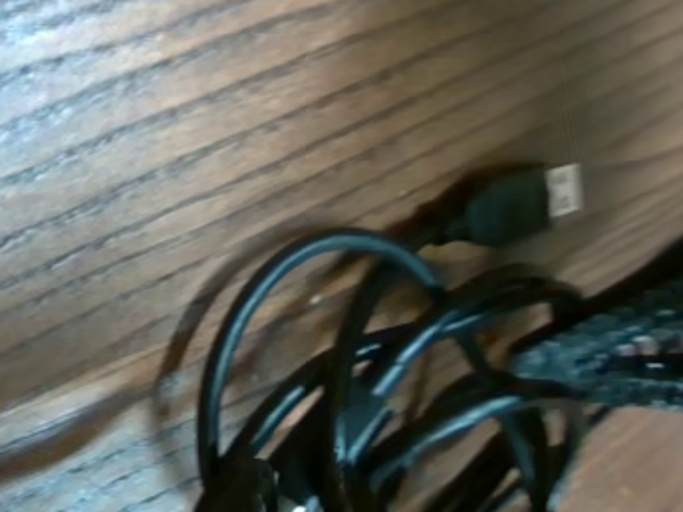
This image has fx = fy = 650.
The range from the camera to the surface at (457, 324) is 142 millimeters.
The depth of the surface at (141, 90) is 98 millimeters.
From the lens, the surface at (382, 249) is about 132 millimeters away.
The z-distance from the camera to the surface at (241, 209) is 114 millimeters.
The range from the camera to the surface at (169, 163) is 103 millimeters.
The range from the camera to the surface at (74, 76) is 92 millimeters.
